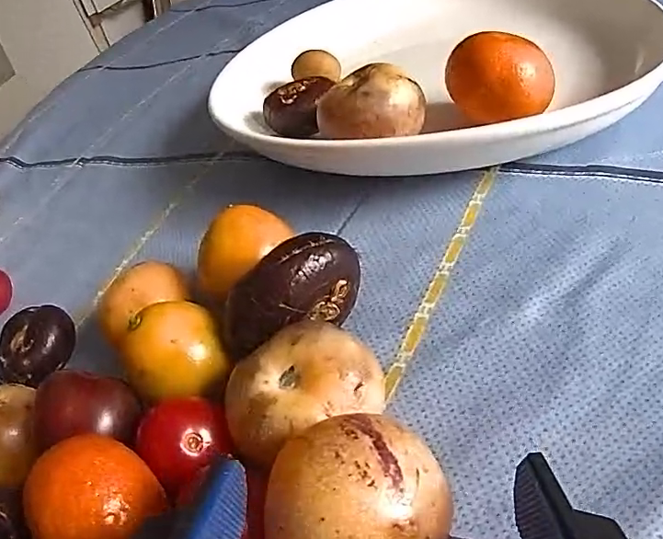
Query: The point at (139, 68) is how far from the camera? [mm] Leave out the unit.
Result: 541
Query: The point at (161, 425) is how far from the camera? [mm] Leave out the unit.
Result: 151
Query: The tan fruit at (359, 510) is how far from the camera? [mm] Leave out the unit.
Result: 106
